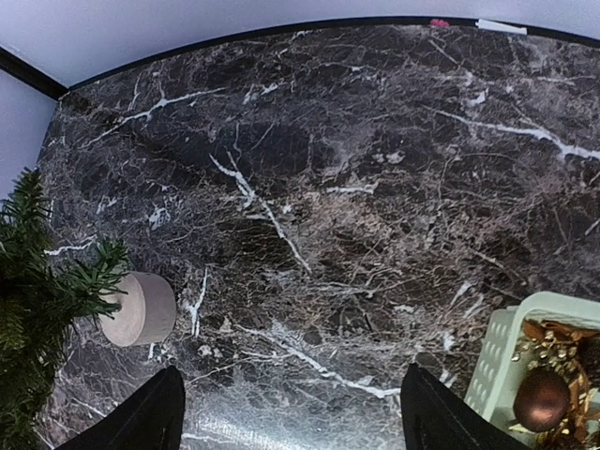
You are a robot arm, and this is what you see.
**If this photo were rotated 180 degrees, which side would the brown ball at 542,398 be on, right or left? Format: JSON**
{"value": "left"}

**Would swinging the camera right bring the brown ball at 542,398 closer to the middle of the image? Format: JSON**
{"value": "yes"}

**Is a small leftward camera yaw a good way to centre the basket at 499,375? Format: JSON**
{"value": "no"}

